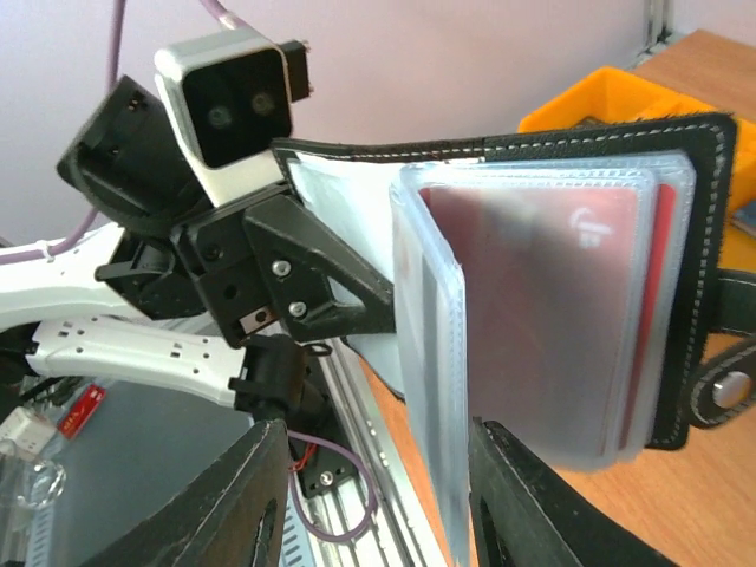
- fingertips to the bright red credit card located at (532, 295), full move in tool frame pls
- 1.6 in to the right; 0.6 in up; 1.4 in forward
